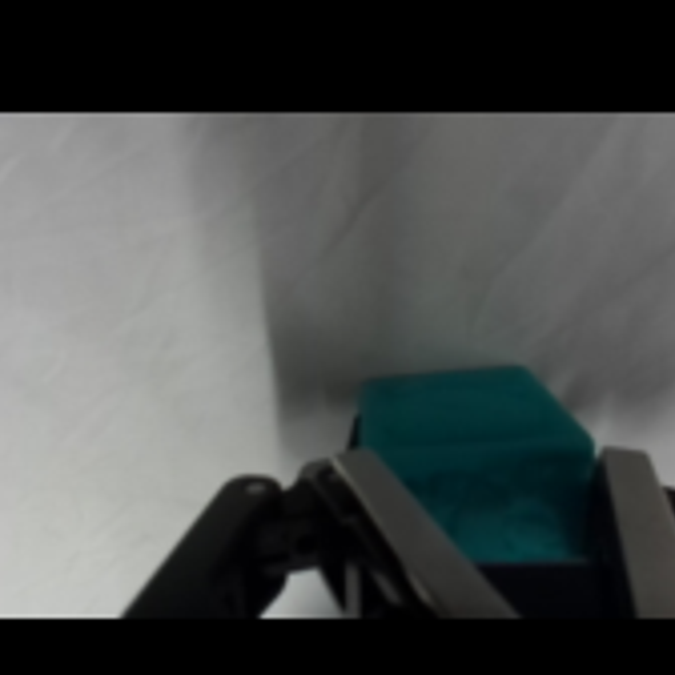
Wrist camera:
point (110, 343) depth estimate: 6.3 inches.
distance camera to the matt white table near (86, 359): 6.4 inches.
the smooth matt blue cube near (480, 468) z distance from camera: 4.4 inches.
